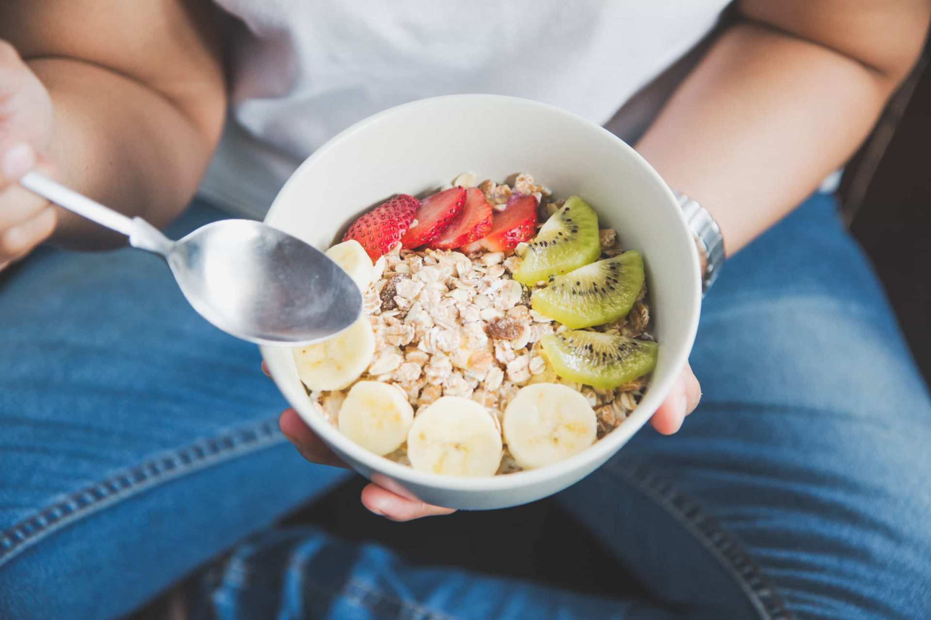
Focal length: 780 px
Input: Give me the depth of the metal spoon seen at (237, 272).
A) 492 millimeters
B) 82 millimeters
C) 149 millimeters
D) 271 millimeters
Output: D)
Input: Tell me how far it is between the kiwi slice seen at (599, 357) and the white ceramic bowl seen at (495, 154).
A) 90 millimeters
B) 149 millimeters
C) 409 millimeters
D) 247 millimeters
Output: A)
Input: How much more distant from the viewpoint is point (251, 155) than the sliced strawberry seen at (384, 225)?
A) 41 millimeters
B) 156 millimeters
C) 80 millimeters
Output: B)
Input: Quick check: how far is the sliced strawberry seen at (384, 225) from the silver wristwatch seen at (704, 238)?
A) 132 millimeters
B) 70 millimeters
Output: A)
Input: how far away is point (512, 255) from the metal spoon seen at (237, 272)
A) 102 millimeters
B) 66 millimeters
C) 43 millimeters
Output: A)
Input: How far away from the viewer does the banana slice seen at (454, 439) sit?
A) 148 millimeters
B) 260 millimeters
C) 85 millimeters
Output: B)
